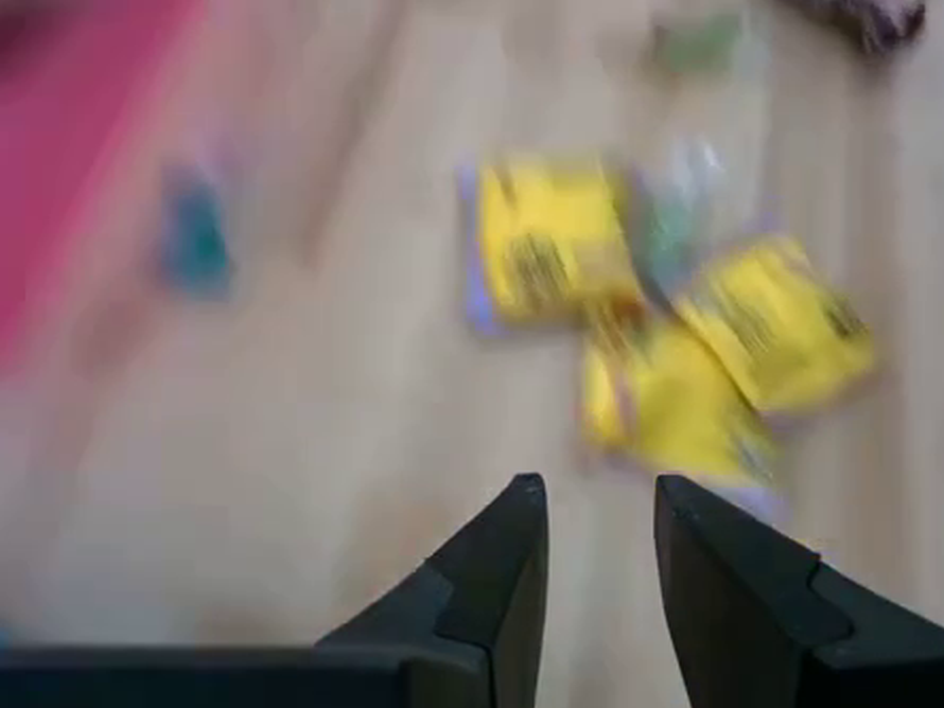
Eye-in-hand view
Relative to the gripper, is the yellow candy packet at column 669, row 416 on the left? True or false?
False
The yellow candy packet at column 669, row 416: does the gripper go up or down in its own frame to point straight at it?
down
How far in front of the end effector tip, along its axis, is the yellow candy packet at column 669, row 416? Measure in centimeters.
14.0
